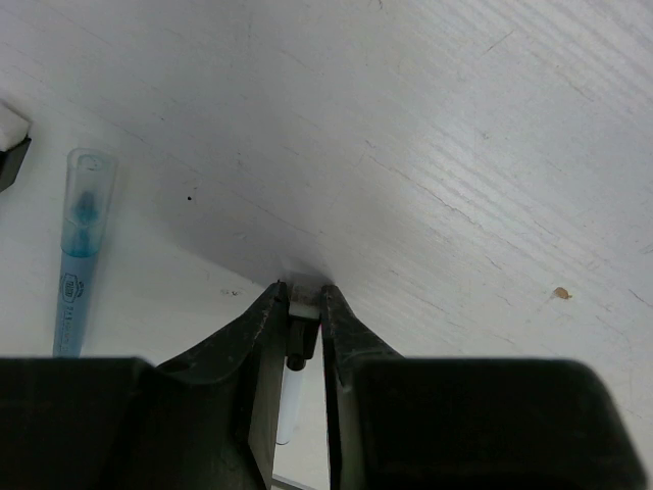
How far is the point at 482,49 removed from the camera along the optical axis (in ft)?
0.311

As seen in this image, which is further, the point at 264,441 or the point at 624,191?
the point at 624,191

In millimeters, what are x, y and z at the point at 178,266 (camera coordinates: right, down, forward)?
(-53, 7, 150)

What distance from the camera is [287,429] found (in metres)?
0.211

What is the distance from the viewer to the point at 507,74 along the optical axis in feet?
0.319

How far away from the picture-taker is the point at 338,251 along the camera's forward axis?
137 mm

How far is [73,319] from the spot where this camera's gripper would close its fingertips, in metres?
0.098

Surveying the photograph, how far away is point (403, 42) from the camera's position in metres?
0.096

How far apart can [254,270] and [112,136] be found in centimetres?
6.3

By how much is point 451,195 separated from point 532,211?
0.025 m

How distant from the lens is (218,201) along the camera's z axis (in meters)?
0.130

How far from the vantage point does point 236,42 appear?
100mm

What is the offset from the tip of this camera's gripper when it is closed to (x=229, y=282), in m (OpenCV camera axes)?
(-0.029, -0.004, 0.003)

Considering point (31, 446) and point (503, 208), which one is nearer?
point (31, 446)

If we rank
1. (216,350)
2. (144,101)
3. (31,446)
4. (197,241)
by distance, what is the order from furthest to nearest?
(197,241)
(144,101)
(216,350)
(31,446)

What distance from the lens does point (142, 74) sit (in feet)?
0.352

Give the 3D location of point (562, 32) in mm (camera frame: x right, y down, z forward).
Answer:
(56, -50, 91)

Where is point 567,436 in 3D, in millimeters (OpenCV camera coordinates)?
(19, 14, 30)

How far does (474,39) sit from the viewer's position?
9.4cm

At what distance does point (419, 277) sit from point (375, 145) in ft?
0.169

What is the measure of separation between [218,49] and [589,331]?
6.16 inches

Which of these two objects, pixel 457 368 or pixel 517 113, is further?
pixel 517 113

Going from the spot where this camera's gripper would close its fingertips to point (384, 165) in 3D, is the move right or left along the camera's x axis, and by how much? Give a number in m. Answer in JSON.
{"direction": "right", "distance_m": 0.024}

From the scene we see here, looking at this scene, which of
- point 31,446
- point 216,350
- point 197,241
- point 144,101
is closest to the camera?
point 31,446

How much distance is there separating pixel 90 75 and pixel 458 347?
0.513 ft

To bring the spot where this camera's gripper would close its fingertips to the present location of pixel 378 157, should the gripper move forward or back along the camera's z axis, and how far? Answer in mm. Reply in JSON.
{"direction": "back", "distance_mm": 35}

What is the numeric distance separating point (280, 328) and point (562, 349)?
0.114 metres
